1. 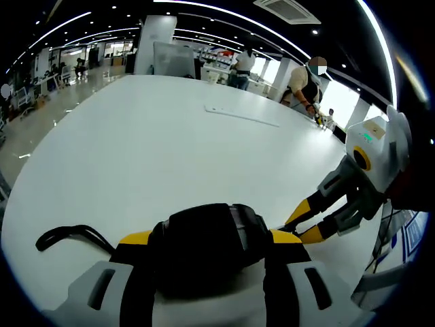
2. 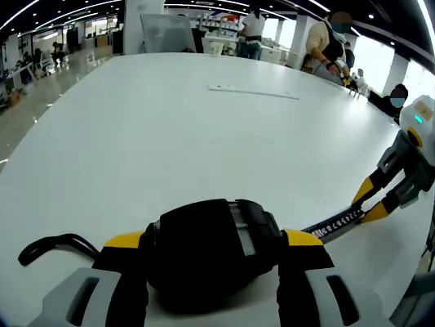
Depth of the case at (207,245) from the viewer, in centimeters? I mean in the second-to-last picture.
~7.0 centimetres
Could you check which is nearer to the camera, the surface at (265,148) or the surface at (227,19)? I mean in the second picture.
the surface at (265,148)
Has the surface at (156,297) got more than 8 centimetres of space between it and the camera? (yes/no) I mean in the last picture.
yes
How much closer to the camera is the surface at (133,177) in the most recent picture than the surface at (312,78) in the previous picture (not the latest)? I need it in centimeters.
79.4 centimetres
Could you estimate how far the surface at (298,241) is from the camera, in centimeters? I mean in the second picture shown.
~8.6 centimetres
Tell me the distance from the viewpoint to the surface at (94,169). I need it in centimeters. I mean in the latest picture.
~19.0 centimetres
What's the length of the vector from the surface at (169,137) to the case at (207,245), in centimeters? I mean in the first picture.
~24.7 centimetres
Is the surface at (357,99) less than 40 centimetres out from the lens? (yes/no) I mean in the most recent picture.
no
